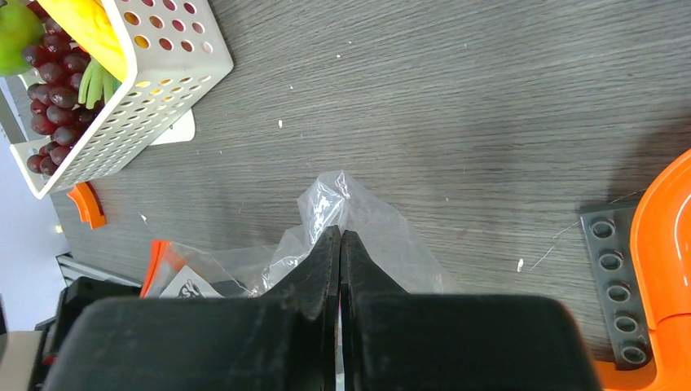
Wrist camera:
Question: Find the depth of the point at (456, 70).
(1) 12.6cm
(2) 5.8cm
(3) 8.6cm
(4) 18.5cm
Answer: (4)

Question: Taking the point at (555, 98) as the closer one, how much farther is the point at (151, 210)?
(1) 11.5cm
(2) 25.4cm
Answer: (2)

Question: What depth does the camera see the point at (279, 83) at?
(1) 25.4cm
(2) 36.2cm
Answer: (1)

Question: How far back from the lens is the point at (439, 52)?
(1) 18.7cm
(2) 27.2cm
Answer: (1)

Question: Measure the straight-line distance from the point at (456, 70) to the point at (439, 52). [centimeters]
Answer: 1.4cm

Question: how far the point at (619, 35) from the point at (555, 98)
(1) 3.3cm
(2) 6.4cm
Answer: (1)

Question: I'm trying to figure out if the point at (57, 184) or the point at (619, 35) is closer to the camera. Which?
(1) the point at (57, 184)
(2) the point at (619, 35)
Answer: (2)

